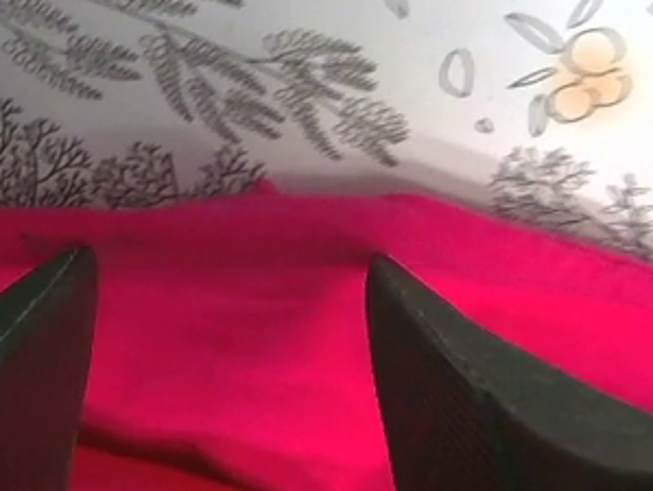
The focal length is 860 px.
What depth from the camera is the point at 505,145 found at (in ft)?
0.516

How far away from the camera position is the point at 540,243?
0.165 m

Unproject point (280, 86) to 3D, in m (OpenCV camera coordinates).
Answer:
(-0.008, -0.027, 0.145)

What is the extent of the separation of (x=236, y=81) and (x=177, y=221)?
28 mm

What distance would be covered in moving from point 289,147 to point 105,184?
0.113ft

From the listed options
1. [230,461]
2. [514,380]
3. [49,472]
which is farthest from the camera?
[230,461]

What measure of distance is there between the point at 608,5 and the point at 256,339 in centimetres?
8.7

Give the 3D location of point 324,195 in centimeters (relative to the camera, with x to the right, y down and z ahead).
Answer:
(-0.1, -0.9, 16.0)

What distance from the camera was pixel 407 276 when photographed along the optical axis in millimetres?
131

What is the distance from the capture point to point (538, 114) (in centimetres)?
15.4

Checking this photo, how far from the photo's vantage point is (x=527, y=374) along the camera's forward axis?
0.096 m

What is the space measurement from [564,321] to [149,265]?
8.4 centimetres

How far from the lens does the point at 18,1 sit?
0.427 feet

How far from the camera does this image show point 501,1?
0.456 feet

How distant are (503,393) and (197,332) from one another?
89mm

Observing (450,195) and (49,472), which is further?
(450,195)

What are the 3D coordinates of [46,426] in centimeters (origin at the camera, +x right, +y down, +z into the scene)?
(-3.8, 2.4, 11.4)

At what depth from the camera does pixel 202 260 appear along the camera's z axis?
0.518 ft

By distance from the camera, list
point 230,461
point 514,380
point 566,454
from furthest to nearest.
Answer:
point 230,461 > point 514,380 > point 566,454

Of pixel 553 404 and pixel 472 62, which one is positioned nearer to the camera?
pixel 553 404

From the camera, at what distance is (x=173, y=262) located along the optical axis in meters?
0.157

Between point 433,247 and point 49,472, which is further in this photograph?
point 433,247

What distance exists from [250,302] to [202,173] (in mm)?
27
